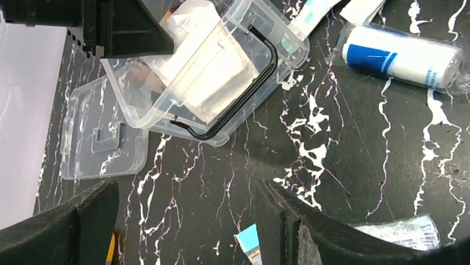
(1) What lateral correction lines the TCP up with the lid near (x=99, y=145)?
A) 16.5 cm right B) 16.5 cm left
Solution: B
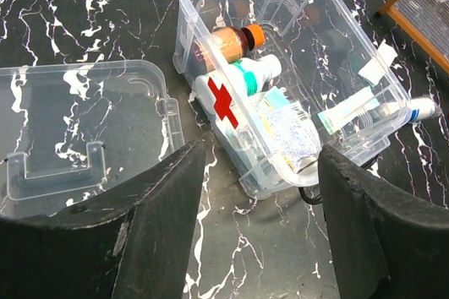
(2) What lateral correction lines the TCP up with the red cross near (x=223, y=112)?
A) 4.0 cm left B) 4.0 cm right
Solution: A
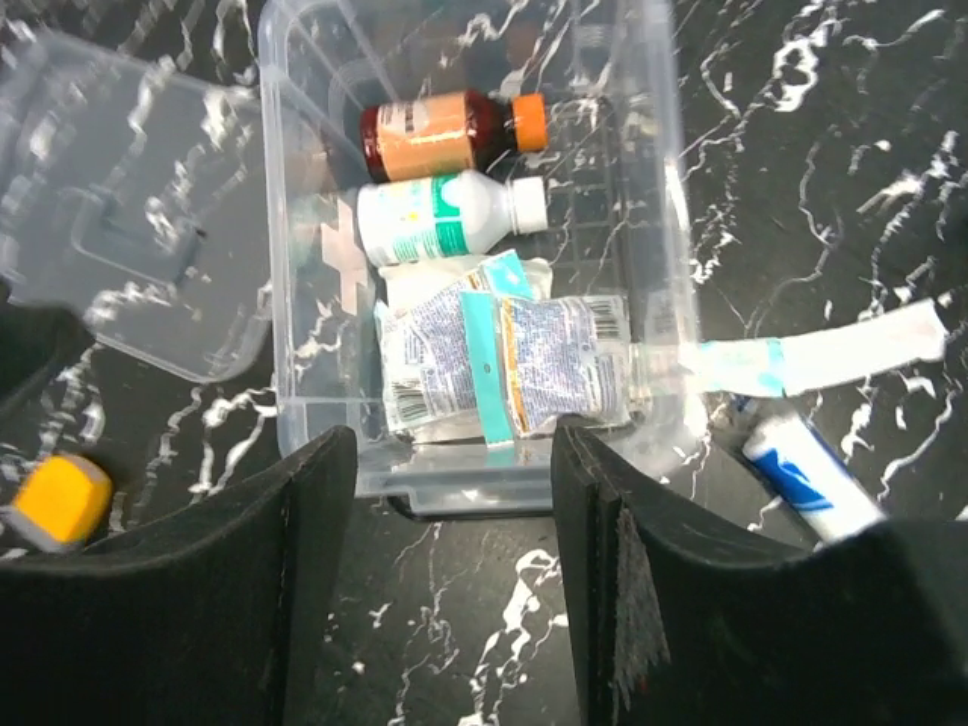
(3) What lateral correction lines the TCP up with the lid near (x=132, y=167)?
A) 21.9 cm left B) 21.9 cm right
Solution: A
